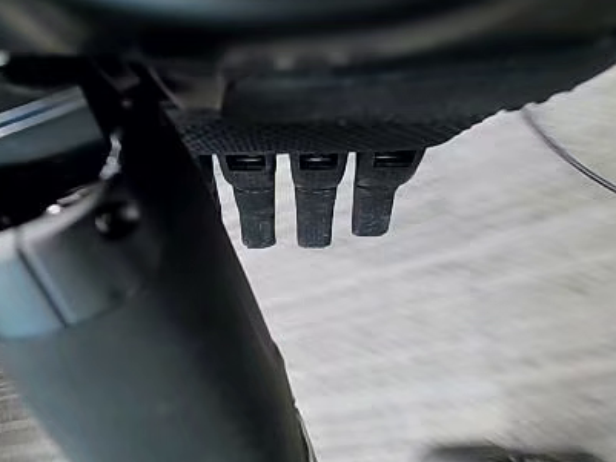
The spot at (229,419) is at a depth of 6.6 cm.
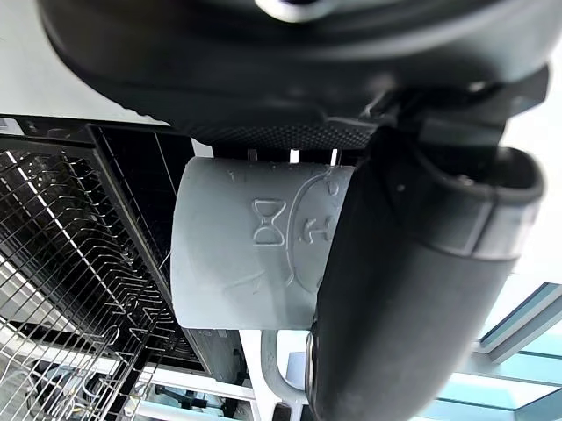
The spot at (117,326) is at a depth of 54.6 cm.
